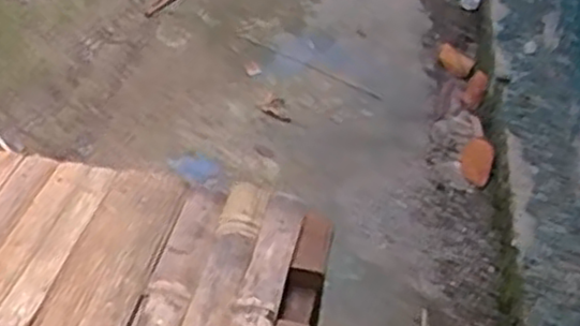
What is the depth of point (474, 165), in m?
1.380
